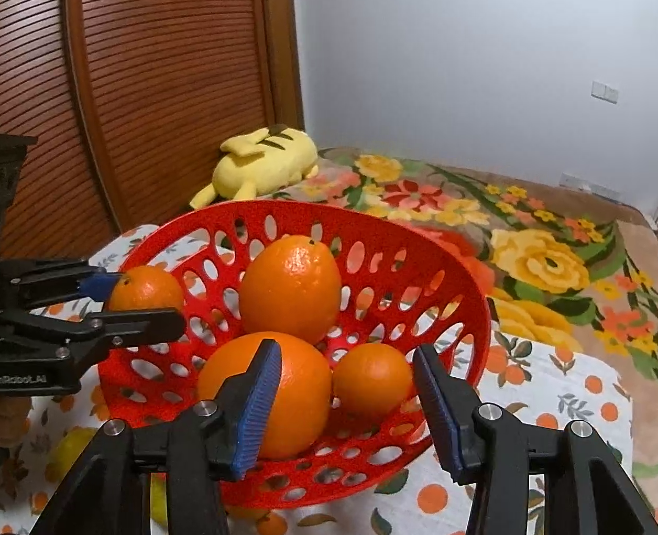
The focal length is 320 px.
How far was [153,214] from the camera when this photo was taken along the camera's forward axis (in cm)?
86.1

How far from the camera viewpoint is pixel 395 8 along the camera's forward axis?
1422 millimetres

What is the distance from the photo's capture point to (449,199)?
1.028 m

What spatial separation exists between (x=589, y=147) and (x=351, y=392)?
80.46 inches

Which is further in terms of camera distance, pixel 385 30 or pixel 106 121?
pixel 385 30

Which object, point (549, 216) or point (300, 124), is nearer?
point (549, 216)

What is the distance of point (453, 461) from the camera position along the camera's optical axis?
64 mm

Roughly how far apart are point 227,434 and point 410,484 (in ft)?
0.533

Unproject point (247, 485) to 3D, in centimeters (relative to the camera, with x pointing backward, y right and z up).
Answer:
(-12.6, -4.1, -10.4)

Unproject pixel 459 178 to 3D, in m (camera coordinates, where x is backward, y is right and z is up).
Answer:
(-1.127, 0.493, 0.340)

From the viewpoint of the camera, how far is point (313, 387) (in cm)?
16.9

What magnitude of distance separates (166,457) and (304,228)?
23.8 cm

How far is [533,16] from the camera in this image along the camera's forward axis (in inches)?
41.88

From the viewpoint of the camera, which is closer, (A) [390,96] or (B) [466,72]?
(B) [466,72]

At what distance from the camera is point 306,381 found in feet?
0.551

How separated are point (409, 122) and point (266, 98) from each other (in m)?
1.104

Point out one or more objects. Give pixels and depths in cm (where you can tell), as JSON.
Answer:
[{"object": "mandarin", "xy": [372, 378], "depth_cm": 16.7}, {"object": "orange-print tablecloth", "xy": [535, 526]}]

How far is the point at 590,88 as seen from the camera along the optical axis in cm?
112.8
